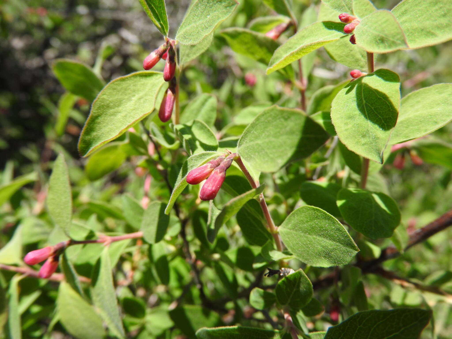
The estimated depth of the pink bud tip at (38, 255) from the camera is 4.5 in.
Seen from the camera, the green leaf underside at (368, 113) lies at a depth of 3.3 in.
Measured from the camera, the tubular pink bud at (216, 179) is 3.2 in away.
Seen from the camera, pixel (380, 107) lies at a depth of 3.2 in.
